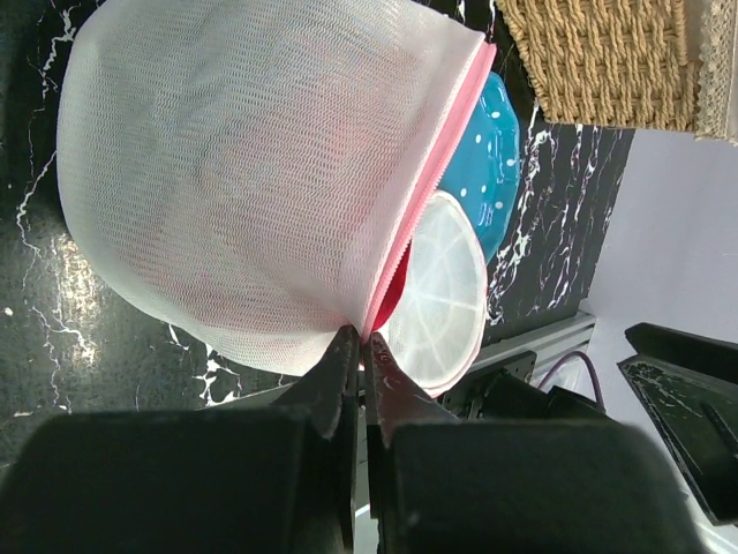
- Depth check: is pixel (601,54) in front of pixel (103,192) from the camera's point of view?
- No
- What's the depth to pixel (497,84)?
- Roughly 13.6 inches
- What's the depth to pixel (261,127)?
- Roughly 4.9 inches
- is the camera less than 70 inches away from pixel (609,375)
- Yes
- Which has the larger distance to the camera, pixel (67,389) or pixel (612,61)?
- Pixel (612,61)
